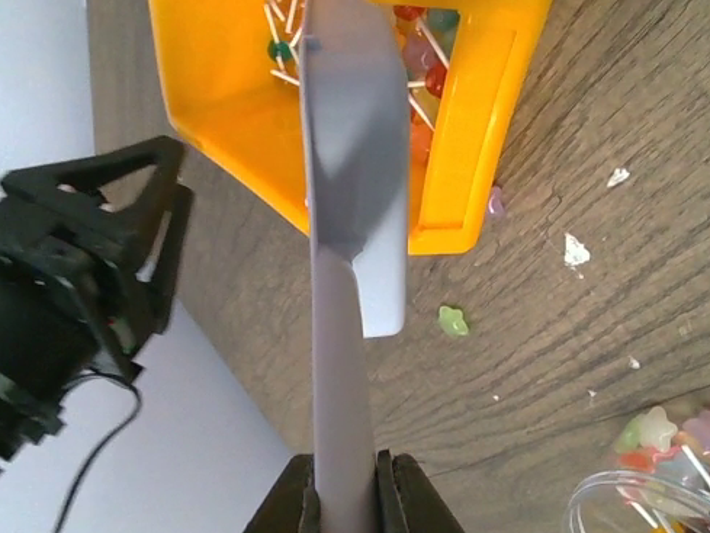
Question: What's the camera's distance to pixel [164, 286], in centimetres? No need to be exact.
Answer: 27

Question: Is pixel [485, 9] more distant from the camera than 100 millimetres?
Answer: yep

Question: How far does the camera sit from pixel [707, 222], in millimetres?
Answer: 213

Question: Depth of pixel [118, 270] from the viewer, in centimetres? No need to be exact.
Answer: 21

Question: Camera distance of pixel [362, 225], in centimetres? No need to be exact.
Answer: 13

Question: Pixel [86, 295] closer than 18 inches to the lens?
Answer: yep

